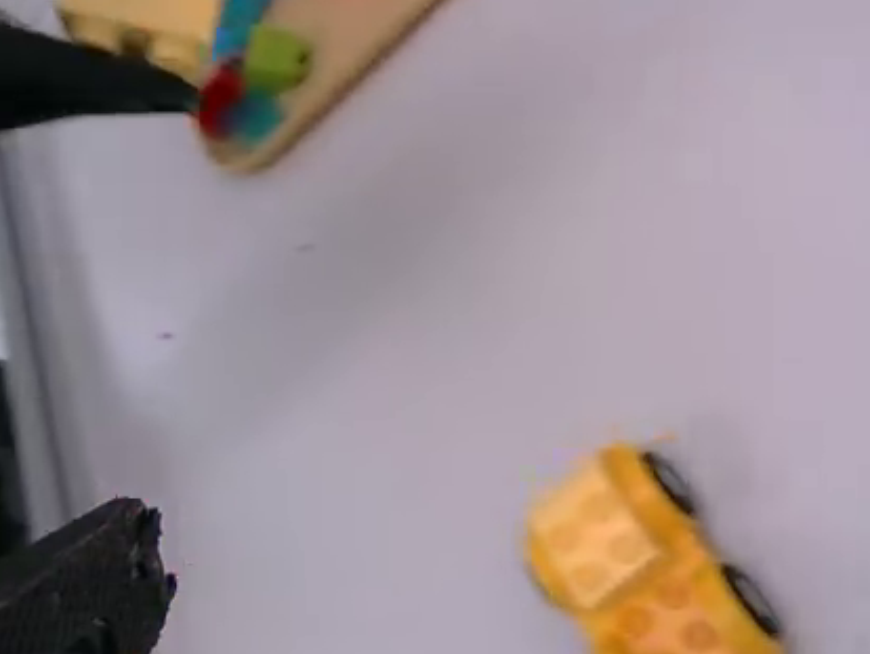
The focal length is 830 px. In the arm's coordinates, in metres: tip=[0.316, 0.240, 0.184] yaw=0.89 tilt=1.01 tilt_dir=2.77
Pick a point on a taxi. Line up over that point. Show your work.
Taxi: pixel (656, 587)
Spot straight below the gripper: (857, 626)
Gap right in the image ≈ -0.061 m
Gap up in the image ≈ 0.013 m
Image right, in the arm's axes = (cos(yaw), sin(yaw)) = (cos(0.89), sin(0.89)) = (0.629, 0.777)
Image up, in the arm's axes = (-sin(yaw), cos(yaw)) = (-0.777, 0.629)
Move = gap right × image right + gap up × image up = -0.061 × (0.629, 0.777) + 0.013 × (-0.777, 0.629) = (-0.048, -0.039) m
Goal = tip + move = (0.316, 0.240) + (-0.048, -0.039) = (0.268, 0.201) m
Length of the move = √((-0.048)² + (-0.039)²) = 0.062 m
Already lined up (within 0.02 m)? 0.062 ≥ 0.02, so no
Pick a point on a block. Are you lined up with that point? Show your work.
Block: pixel (143, 1)
Spot straight below the gripper: (857, 626)
Gap right in the image ≈ -0.095 m
Gap up in the image ≈ 0.116 m
Image right, in the arm's axes = (cos(yaw), sin(yaw)) = (cos(0.89), sin(0.89)) = (0.629, 0.777)
Image up, in the arm's axes = (-sin(yaw), cos(yaw)) = (-0.777, 0.629)
Move = gap right × image right + gap up × image up = -0.095 × (0.629, 0.777) + 0.116 × (-0.777, 0.629) = (-0.150, -0.001) m
Goal = tip + move = (0.316, 0.240) + (-0.150, -0.001) = (0.166, 0.239) m
Length of the move = √((-0.150)² + (-0.001)²) = 0.150 m
Lined up (within 0.02 m)? 0.150 ≥ 0.02, so no
